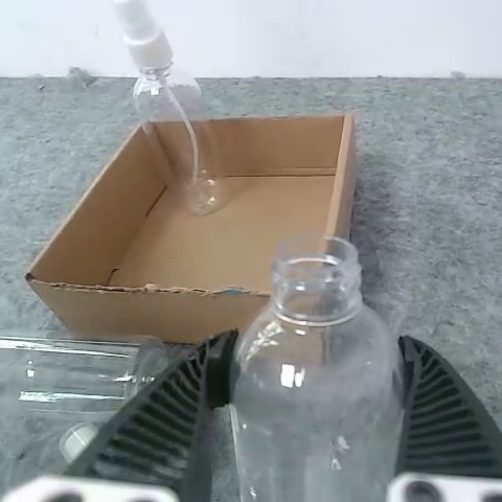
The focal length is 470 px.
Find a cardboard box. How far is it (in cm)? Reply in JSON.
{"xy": [132, 266], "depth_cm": 31.0}
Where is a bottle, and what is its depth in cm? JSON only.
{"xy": [318, 370], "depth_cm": 10.6}
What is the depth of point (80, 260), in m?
0.276
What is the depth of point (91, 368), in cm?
24.2
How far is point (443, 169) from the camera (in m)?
0.334
